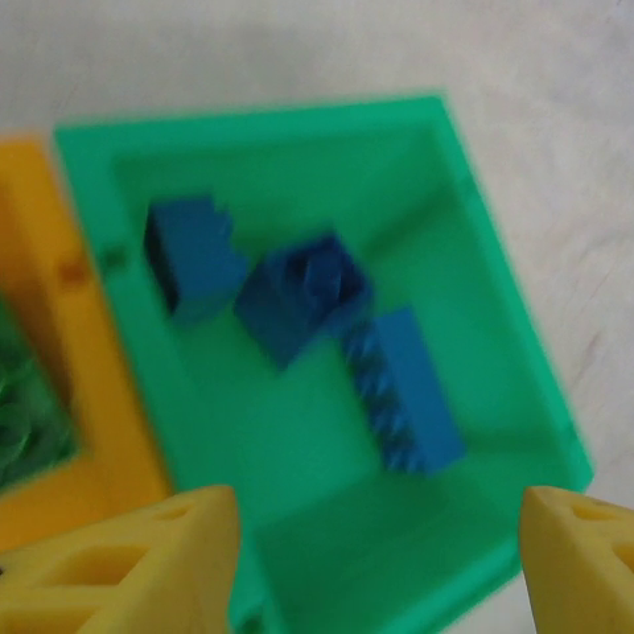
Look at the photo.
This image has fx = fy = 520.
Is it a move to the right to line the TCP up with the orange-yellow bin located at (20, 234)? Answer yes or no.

No

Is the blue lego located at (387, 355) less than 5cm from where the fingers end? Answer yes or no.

No

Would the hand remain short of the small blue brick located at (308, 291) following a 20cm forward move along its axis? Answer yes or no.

No

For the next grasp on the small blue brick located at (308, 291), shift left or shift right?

left

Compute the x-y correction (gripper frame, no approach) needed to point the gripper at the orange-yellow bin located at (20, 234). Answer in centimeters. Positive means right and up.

-8.2, 3.8

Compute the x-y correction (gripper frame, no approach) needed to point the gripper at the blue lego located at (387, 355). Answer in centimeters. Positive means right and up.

0.4, -2.7

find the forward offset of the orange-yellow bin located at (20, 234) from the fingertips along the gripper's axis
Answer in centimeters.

4.7

